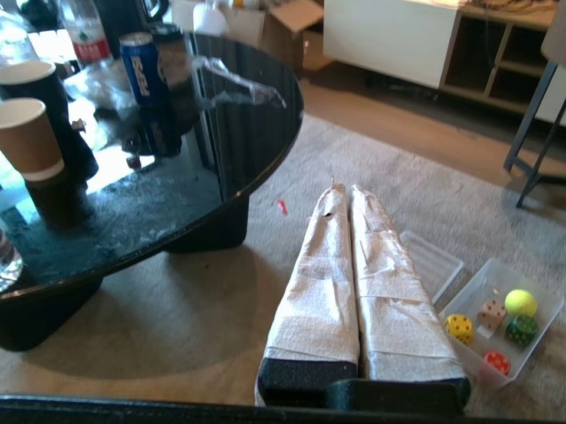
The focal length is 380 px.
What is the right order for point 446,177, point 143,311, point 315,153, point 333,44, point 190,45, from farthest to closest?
point 333,44
point 315,153
point 446,177
point 190,45
point 143,311

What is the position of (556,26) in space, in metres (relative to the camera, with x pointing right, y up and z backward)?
(0.679, 0.461, -0.899)

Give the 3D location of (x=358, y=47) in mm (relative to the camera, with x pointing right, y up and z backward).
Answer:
(340, 733, -1689)

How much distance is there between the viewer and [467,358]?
752mm

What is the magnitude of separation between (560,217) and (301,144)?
0.900 meters

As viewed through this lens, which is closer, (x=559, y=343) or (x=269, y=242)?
(x=559, y=343)

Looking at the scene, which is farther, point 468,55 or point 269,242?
point 468,55

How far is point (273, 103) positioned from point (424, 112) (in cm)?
110.7

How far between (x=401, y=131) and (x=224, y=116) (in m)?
0.997

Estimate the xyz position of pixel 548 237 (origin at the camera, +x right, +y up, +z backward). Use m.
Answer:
(0.776, -0.074, -1.055)

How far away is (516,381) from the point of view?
0.754 meters

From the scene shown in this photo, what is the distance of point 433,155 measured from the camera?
138.1 cm

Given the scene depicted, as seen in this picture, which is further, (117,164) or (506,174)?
(506,174)

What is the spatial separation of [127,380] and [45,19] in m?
2.575

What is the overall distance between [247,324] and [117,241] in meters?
0.473

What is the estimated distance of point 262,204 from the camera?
1198mm

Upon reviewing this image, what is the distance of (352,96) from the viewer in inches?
69.31

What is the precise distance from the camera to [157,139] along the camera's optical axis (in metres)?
0.670

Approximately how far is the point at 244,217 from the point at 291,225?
0.178m

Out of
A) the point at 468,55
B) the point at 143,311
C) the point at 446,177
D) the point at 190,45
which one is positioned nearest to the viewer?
the point at 143,311

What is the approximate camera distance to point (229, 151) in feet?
2.082

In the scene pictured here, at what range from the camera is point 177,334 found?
0.875 metres

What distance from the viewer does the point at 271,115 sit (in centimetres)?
72.4
